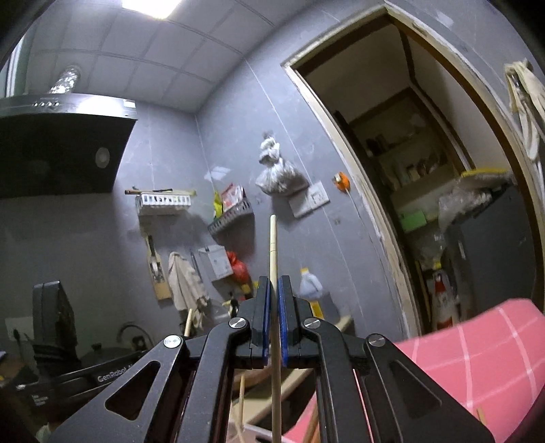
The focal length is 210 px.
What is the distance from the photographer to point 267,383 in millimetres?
437

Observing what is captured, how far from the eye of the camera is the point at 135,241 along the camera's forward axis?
77.9 cm

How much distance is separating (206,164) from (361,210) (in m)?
1.00

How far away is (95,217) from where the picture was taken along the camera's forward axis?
26.23 inches

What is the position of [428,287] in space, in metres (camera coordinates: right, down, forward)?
(1.344, 0.503, 1.355)

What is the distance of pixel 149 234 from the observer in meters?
0.84

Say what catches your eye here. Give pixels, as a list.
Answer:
- pink table (484, 354)
- holder (252, 430)

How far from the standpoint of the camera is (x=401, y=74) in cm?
128.5

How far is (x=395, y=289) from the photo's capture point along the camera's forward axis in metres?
0.65

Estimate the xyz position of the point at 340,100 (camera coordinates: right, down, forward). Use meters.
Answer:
(0.678, -1.237, 1.678)

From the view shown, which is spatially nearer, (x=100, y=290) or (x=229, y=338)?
(x=229, y=338)

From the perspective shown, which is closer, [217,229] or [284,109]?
[284,109]

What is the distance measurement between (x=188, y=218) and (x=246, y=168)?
1.310 ft

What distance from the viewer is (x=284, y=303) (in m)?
0.09

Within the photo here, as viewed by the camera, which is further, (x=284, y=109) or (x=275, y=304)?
(x=284, y=109)

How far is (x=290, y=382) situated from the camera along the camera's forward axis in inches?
16.53

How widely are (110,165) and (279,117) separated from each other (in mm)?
786

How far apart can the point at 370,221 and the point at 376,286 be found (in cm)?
24.7
